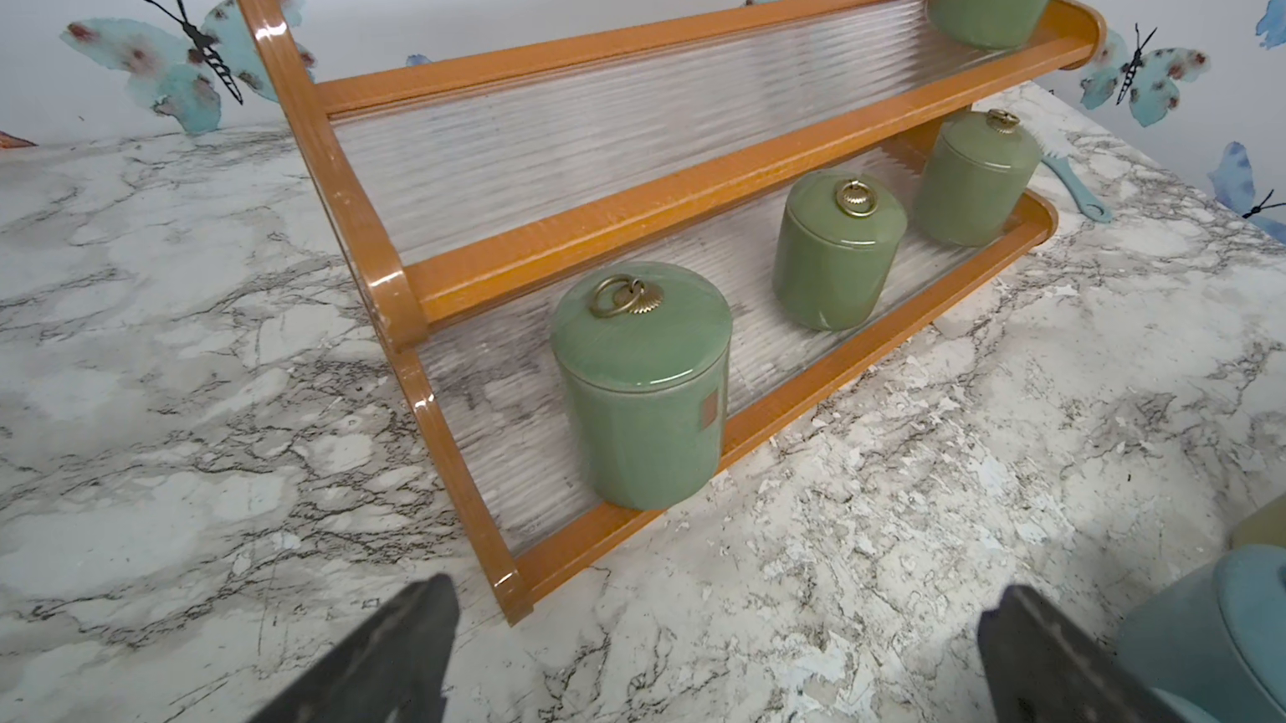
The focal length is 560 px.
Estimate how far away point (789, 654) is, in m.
0.262
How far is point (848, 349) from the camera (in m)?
0.363
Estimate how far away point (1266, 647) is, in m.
0.212
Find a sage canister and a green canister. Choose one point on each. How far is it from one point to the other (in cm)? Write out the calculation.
Sage canister: at (642, 323), depth ≈ 23.7 cm
Green canister: at (842, 228), depth ≈ 32.6 cm
Difference in the image plane ≈ 11.4 cm
Depth difference = 32.6 − 23.7 = 8.9 cm
Straight-line distance = √(difference in the image plane² + depth difference²) = √(11.4² + 8.9²) = 14.5 cm
